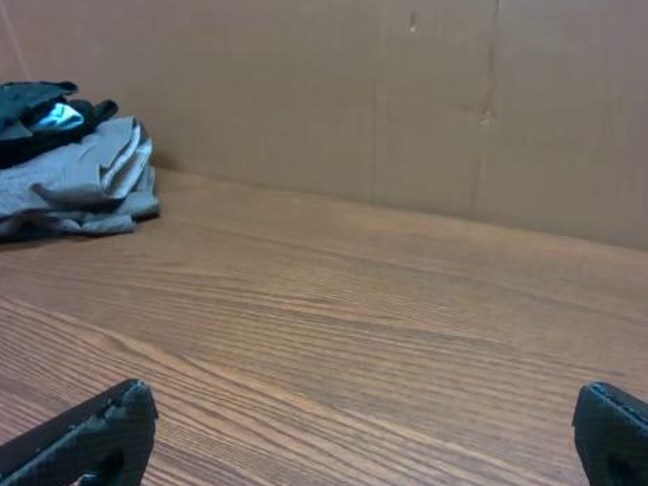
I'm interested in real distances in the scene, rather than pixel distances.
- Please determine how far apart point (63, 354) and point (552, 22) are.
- 59.0 cm.
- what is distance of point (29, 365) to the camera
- 38.0 cm.
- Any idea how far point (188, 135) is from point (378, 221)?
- 36.9 cm.
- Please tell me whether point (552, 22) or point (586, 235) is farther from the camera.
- Point (586, 235).
